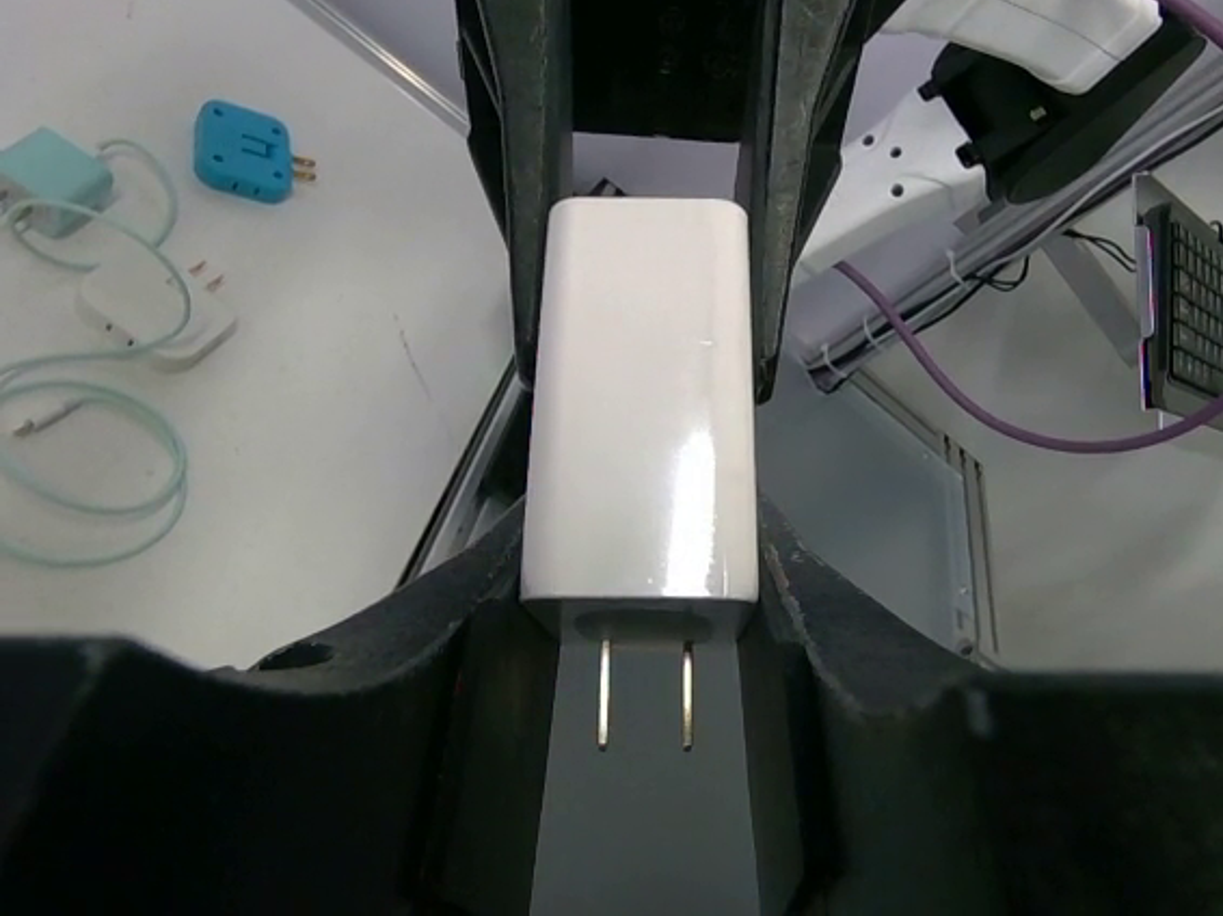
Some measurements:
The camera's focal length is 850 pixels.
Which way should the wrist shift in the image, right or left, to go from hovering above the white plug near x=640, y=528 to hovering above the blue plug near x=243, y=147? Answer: Left
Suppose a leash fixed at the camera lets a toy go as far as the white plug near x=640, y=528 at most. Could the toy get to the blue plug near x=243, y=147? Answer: No
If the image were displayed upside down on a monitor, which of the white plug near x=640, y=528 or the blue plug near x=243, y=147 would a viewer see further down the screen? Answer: The blue plug
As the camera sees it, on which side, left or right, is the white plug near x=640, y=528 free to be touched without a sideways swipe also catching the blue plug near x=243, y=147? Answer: Right
